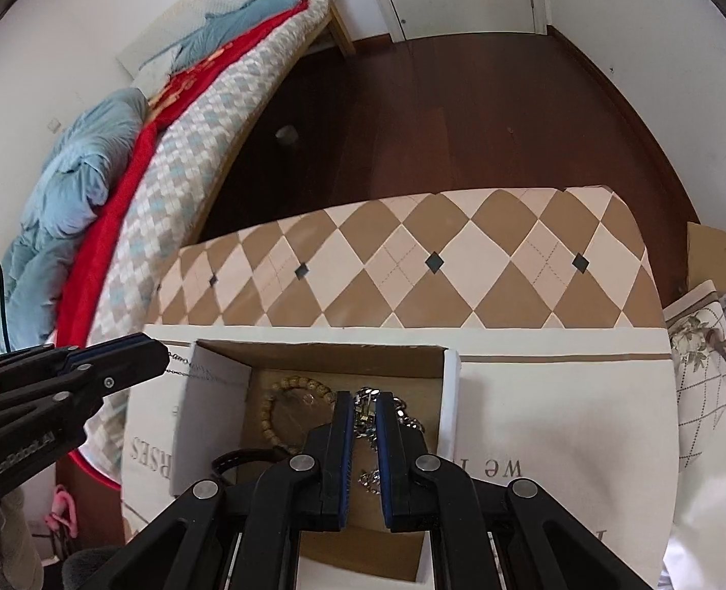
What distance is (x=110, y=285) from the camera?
40.4cm

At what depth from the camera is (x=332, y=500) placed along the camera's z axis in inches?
2.50

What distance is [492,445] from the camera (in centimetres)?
17.6

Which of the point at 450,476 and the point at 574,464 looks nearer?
the point at 450,476

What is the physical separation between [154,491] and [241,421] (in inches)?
6.65

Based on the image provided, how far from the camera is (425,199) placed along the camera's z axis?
274mm

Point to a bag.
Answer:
[708, 341]

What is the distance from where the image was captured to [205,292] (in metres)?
0.33

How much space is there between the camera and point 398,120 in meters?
1.05

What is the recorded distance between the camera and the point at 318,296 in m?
0.27

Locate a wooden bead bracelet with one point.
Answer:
[292,385]

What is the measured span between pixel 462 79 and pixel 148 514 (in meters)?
1.59

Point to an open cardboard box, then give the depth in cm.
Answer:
(450, 377), 13.9 cm

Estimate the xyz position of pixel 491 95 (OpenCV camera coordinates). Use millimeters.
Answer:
(491, -786, 971)

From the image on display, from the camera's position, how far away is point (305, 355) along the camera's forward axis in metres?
0.20

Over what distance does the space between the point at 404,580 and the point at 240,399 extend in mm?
193

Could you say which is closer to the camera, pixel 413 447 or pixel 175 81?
pixel 413 447

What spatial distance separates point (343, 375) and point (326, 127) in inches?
48.03

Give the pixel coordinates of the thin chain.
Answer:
(190, 372)

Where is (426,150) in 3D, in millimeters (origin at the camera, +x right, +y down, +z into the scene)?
(205, -473, 932)

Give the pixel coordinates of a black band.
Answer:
[236,459]

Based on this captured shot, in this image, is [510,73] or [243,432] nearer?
[243,432]
